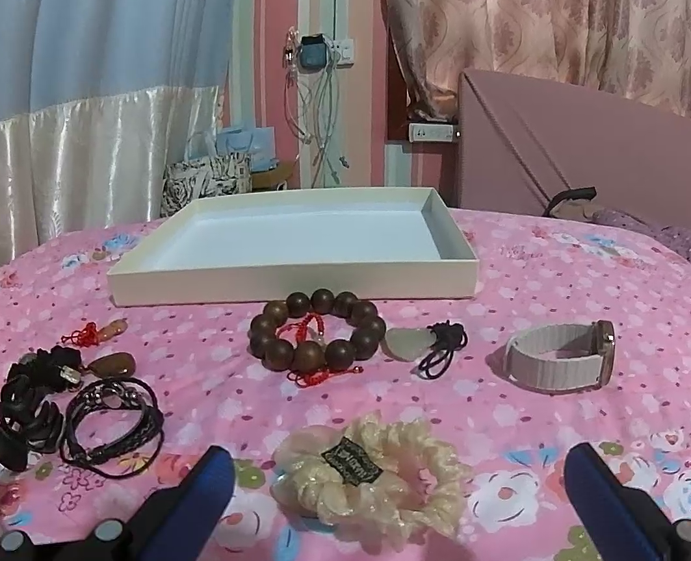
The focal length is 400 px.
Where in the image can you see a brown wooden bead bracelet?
(315,332)

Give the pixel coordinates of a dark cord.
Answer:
[446,337]

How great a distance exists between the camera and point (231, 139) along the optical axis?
123.7 cm

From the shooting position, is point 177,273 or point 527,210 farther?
point 527,210

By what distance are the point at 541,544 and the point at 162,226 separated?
46.7cm

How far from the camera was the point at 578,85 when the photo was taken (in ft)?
3.668

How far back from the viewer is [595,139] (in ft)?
3.646

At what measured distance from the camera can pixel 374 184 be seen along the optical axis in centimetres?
136.4

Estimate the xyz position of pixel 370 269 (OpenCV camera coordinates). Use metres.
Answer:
(0.020, -0.009, 0.314)

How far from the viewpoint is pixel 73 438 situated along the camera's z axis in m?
0.187

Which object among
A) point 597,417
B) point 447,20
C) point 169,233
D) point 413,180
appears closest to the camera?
point 597,417

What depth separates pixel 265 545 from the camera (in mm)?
140

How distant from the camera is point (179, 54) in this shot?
82.8cm

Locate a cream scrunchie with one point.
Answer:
(377, 481)

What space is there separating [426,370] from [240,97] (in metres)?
1.306

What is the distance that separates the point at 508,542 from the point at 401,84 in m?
1.323

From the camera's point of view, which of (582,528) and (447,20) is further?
(447,20)

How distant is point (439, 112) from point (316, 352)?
3.999 feet

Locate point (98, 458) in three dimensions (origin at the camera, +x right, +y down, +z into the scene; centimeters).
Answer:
(-14.2, 9.2, 17.6)

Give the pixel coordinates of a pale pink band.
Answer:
(565,358)

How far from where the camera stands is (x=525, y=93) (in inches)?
43.56
